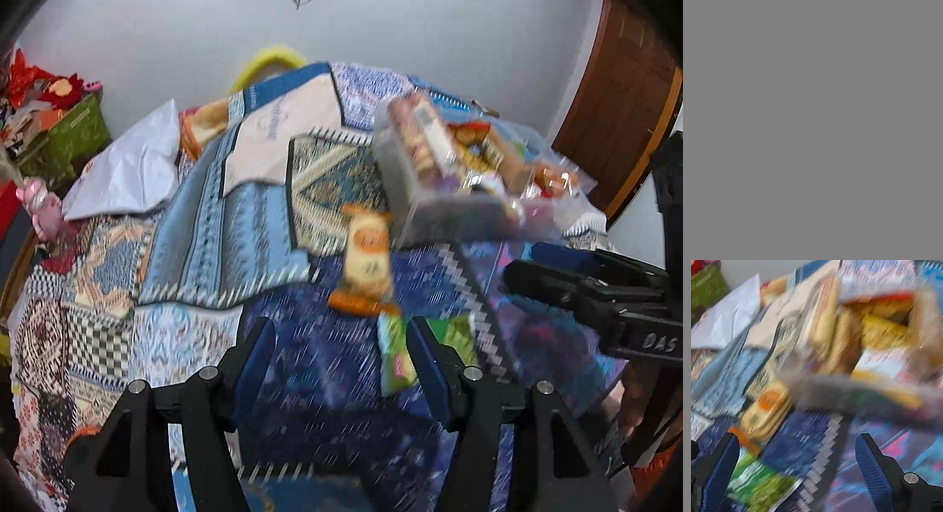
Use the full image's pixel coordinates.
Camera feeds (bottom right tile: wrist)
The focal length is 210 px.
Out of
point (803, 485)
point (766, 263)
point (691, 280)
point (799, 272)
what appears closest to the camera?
point (803, 485)

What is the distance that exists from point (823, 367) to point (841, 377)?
20 mm

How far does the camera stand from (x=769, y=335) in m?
0.349

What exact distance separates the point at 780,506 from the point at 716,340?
721 millimetres

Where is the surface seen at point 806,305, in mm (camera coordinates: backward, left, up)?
(-202, 10, 82)

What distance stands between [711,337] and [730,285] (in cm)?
103.0

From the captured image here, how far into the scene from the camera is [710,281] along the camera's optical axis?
1255 mm

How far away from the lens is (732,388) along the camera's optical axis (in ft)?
1.007

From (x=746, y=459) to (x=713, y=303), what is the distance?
1492 mm

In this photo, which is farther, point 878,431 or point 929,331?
point 878,431

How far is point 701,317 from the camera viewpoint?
0.991m

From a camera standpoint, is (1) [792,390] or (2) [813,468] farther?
(1) [792,390]

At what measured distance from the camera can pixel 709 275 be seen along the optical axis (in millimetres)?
1240

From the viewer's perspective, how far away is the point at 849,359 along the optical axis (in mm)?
179

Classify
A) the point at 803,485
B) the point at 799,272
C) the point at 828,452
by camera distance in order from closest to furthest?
the point at 803,485 < the point at 828,452 < the point at 799,272

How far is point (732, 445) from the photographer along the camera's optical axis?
0.096 m

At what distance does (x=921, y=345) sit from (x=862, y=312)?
0.085 metres

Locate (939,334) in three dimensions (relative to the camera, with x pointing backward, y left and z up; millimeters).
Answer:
(-137, -97, 40)

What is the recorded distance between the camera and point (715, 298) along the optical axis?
4.353ft

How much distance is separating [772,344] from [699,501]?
0.307m

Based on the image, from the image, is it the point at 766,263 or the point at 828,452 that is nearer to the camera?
the point at 828,452

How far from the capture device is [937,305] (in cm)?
16.0

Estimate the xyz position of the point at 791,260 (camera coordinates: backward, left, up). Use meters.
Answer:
(-1.214, 0.154, 0.853)
